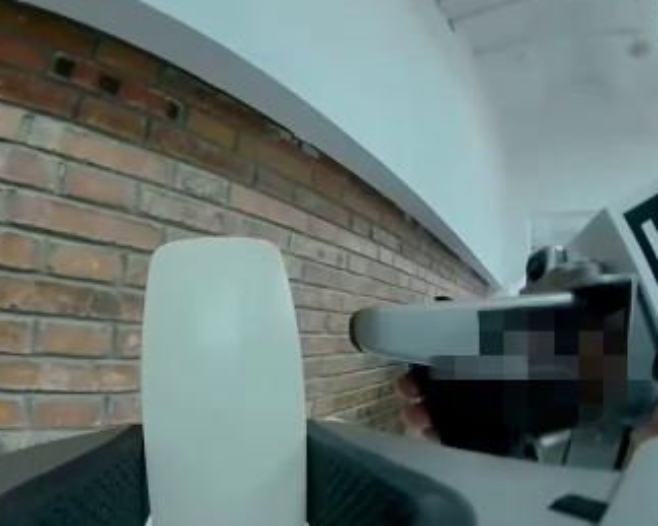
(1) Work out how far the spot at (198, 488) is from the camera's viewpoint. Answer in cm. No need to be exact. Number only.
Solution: 7
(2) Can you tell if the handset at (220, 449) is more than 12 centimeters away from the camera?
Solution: no
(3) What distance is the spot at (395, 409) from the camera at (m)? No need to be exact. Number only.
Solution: 1.25
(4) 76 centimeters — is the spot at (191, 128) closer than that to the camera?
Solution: yes
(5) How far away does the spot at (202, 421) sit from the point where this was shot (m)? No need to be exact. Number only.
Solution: 0.07
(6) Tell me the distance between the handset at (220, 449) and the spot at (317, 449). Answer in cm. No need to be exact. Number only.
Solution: 3
